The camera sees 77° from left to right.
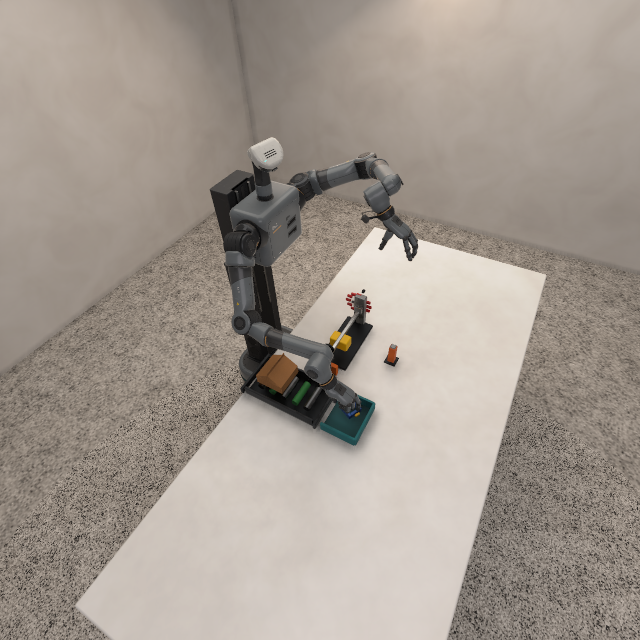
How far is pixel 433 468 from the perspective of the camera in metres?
1.372

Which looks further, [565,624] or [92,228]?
[92,228]

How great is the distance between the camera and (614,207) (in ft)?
9.440

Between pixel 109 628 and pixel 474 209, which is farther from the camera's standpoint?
pixel 474 209

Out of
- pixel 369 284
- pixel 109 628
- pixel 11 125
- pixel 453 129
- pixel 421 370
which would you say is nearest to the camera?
pixel 109 628

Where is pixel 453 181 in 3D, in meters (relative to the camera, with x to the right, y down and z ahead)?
(1.115, -1.157, 3.337)

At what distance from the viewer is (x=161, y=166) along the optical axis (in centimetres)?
321.2

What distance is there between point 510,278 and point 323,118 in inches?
94.07

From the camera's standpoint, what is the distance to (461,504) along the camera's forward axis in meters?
1.289

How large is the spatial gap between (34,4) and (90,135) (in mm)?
685

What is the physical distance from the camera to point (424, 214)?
3.677 m

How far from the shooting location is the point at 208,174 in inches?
145.56

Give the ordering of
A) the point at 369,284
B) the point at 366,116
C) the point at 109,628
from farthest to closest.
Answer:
the point at 366,116 > the point at 369,284 > the point at 109,628

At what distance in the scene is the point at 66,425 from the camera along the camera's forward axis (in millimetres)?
2392

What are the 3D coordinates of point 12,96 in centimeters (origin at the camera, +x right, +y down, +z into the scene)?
(-169.1, -122.9, 219.7)

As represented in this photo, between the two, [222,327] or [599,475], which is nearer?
[599,475]

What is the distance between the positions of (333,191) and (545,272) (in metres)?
2.070

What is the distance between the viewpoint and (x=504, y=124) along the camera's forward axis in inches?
113.20

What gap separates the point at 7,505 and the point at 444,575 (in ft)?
7.247

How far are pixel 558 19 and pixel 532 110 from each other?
506 mm

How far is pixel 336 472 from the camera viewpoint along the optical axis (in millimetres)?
1375

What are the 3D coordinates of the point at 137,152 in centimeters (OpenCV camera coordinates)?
(-136.2, -125.0, 298.2)

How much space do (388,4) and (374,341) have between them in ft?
8.123
